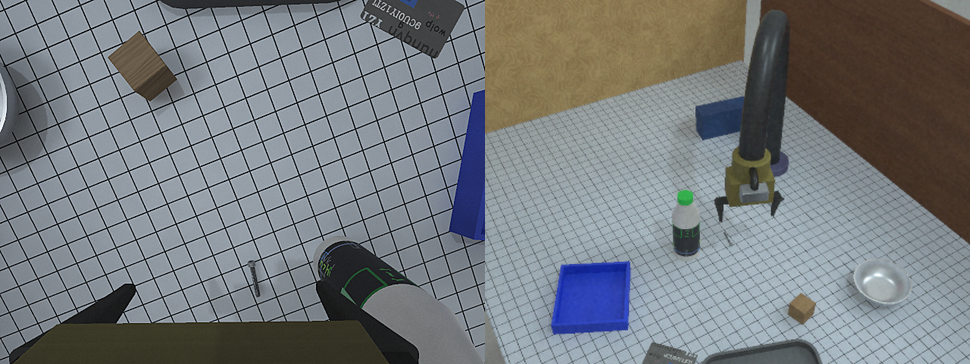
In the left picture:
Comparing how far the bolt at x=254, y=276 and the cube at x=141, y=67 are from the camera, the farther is the bolt.
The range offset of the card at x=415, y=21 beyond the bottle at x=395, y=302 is 8.5cm.
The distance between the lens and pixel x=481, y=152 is 21.2cm.
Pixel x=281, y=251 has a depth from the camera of 24.0cm.
